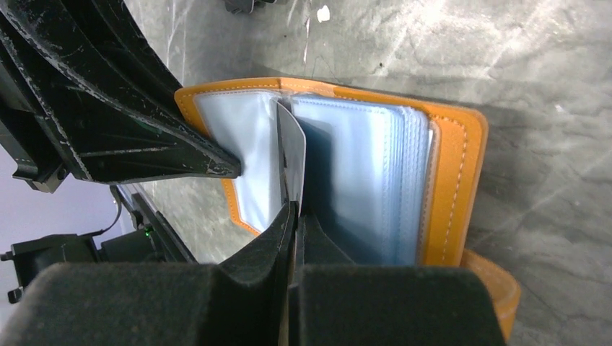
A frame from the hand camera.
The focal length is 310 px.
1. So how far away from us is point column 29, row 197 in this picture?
approx. 54.9 centimeters
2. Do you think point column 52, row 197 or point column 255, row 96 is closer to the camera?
point column 255, row 96
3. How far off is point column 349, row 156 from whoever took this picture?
approx. 11.5 centimeters
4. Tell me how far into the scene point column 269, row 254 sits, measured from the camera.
approx. 8.4 centimeters
